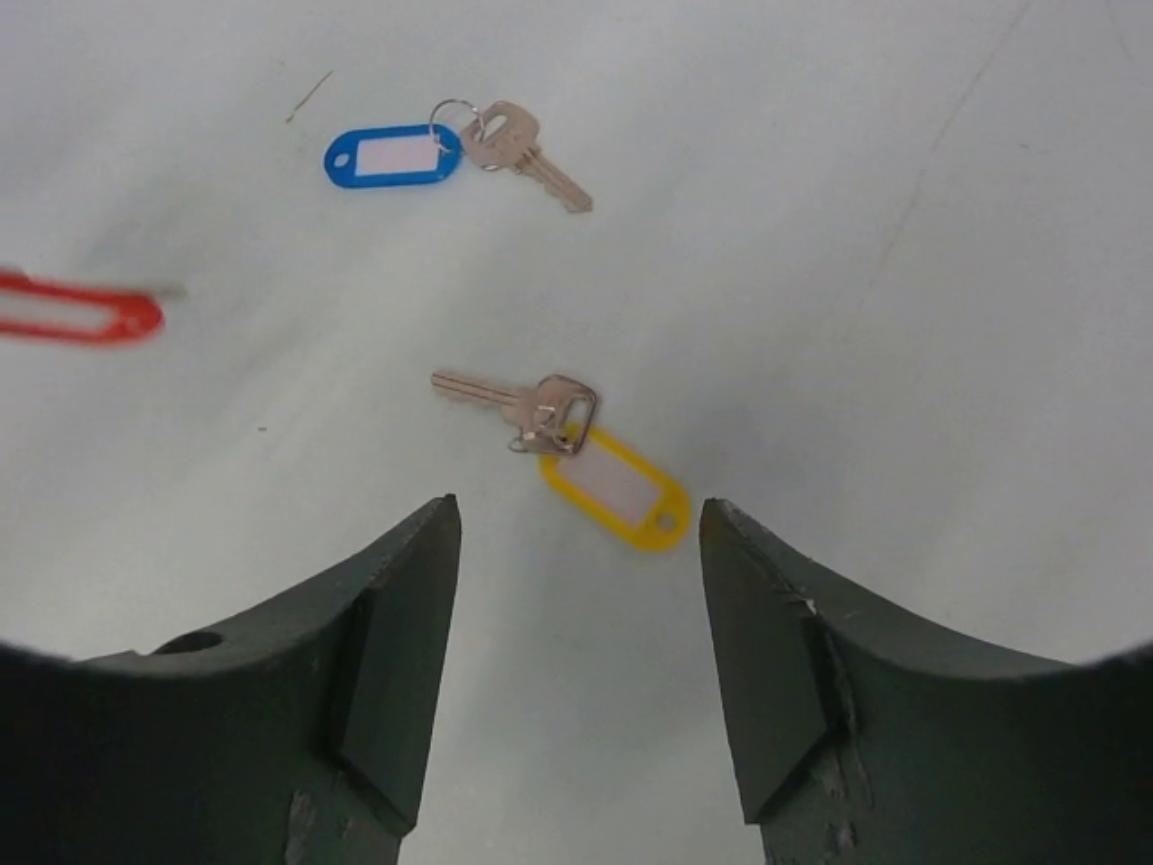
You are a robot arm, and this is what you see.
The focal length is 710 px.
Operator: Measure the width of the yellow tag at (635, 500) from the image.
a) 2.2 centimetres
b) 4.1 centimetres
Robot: a
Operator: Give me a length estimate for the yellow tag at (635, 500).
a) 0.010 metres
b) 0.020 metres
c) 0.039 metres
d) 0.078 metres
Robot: c
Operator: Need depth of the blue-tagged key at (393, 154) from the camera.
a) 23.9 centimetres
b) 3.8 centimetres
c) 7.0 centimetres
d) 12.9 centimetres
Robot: a
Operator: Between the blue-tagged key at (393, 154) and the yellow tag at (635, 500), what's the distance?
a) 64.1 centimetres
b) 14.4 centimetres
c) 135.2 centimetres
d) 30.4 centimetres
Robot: b
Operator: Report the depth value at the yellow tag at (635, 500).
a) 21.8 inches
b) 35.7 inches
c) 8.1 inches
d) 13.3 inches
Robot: c
